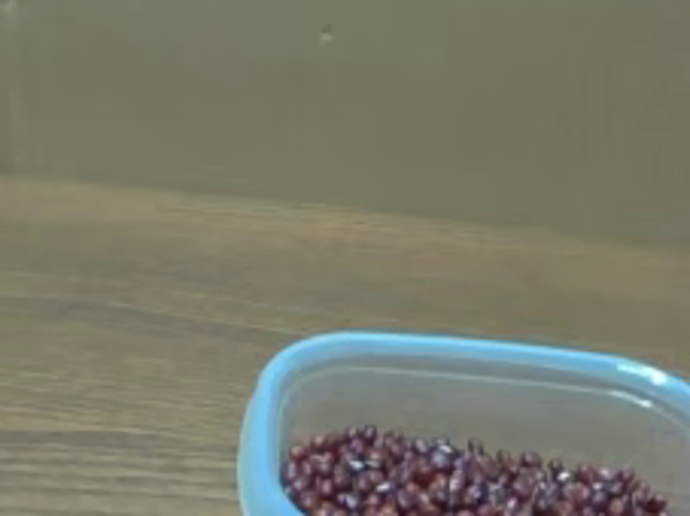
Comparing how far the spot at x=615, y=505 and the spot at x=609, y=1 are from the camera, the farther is the spot at x=609, y=1.
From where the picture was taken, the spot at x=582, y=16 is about 57.8 cm away.
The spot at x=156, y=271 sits 53.0 cm from the camera.
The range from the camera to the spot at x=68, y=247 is 54.3 cm.
